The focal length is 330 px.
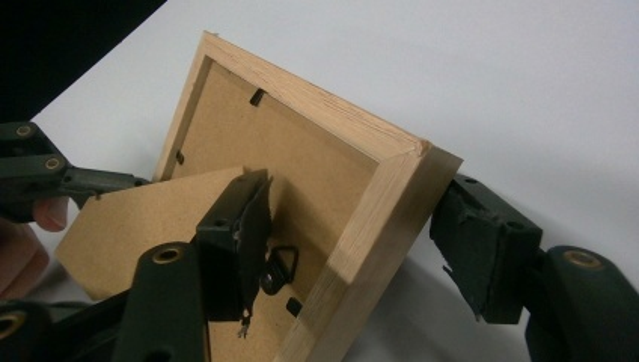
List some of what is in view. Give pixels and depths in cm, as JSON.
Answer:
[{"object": "little black hanging hook", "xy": [279, 269], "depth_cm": 9.0}]

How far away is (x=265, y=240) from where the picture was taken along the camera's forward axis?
0.088 meters

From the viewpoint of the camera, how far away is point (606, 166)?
0.414 ft

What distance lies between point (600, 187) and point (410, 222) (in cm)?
9.7

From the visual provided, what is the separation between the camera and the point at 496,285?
0.228 feet

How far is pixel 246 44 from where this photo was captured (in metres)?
0.282

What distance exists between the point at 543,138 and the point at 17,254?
10.13 inches

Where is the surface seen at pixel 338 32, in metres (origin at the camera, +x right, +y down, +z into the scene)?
(0.015, -0.109, 0.239)

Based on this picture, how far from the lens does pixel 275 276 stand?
91mm

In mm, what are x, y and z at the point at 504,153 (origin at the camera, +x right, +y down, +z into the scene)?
(83, -13, 145)

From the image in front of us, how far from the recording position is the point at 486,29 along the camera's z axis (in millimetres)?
185

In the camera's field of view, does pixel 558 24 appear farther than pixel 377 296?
Yes

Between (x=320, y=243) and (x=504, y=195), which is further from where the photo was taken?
(x=504, y=195)

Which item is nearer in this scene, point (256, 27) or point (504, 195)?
point (504, 195)

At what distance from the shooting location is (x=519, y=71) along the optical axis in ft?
0.533

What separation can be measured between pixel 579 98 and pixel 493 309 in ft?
0.407

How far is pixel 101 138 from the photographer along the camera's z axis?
0.985ft

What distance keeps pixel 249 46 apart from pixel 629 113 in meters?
0.252
